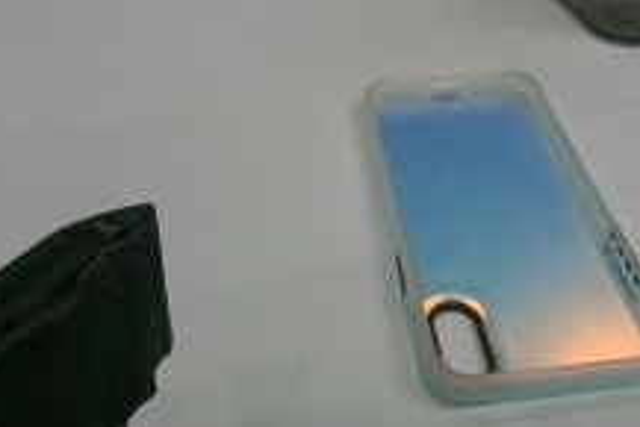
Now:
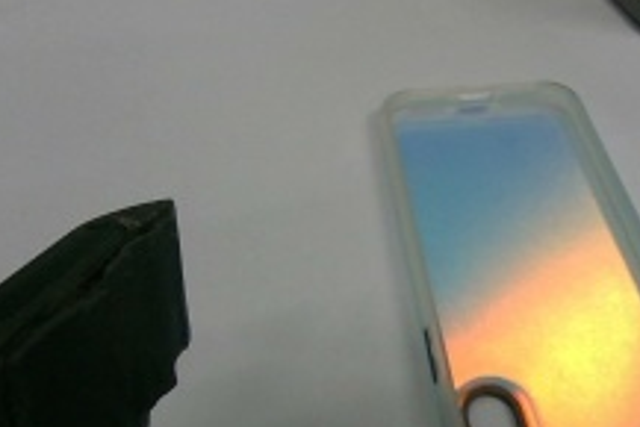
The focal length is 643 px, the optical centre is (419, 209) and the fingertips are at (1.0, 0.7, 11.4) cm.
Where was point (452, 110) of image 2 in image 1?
[428, 97]
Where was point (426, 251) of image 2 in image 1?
[401, 201]
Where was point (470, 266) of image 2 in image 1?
[439, 211]
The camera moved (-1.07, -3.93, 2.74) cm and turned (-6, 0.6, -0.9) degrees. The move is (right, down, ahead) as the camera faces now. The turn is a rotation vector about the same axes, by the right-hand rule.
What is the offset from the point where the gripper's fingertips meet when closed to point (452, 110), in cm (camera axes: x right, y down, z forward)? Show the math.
Same point in image 1: (428, 97)
Lens distortion: small
Without the rotation = (428, 97) rotated by (6, -0.6, 0.9) degrees = (424, 26)
Parallax in y = 26 − 110 = -84 px
Pixels from centre = 26 − 209 = -183 px
Depth = (focal length × move down − pixels from centre × move ahead) / parallax = (643 × (-3.93) − (-183) × 2.74) / (-84) = (-2526.99 − (-501.42)) / (-84) = -2025.57 / (-84) = 24.1 cm
Right of the camera = (x − centre x) × depth / focal length = (452 − 419) × 24.1 / 643 = 1.2 cm
Down from the camera = (y − centre y) × depth / focal length = (110 − 209) × 24.1 / 643 = -3.7 cm
Offset = (right, down, depth) − fingertips = (1.2, -3.7, 24.1) − (1.0, 0.7, 11.4) = (0.2, -4.4, 12.7) cm
Between the fingers? no
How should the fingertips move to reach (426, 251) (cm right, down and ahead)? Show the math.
Same point in image 1: (401, 201)
Lens distortion: small
Without the rotation = (401, 201) rotated by (6, -0.6, 0.9) degrees = (395, 133)
Parallax in y = 133 − 251 = -118 px
Pixels from centre = 133 − 209 = -76 px
Depth = (focal length × move down − pixels from centre × move ahead) / parallax = (643 × (-3.93) − (-76) × 2.74) / (-118) = (-2526.99 − (-208.24)) / (-118) = -2318.75 / (-118) = 19.7 cm
Right of the camera = (x − centre x) × depth / focal length = (426 − 419) × 19.7 / 643 = 0.2 cm
Down from the camera = (y − centre y) × depth / focal length = (251 − 209) × 19.7 / 643 = 1.3 cm
Offset = (right, down, depth) − fingertips = (0.2, 1.3, 19.7) − (1.0, 0.7, 11.4) = (-0.8, 0.6, 8.3) cm
Between the fingers? no
